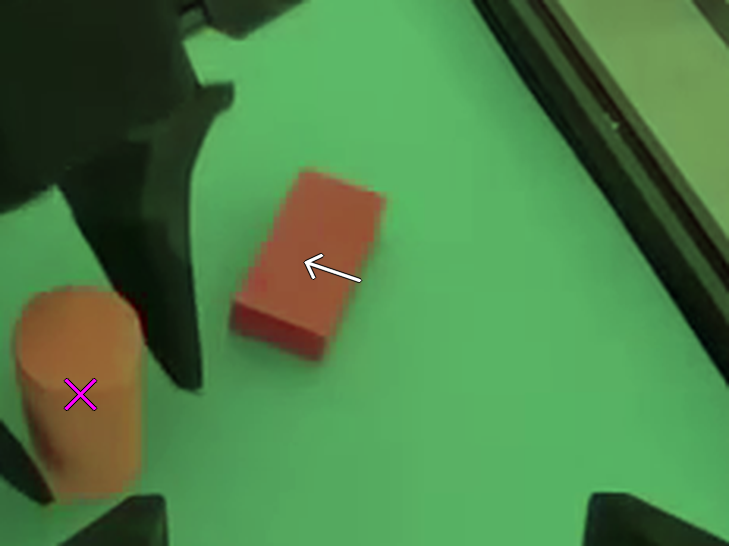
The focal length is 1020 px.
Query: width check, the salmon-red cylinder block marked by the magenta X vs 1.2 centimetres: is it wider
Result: yes
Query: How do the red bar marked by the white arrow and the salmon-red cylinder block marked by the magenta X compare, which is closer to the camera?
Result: The salmon-red cylinder block is closer.
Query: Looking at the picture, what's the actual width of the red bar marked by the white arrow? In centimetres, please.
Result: Something like 3.1 centimetres.
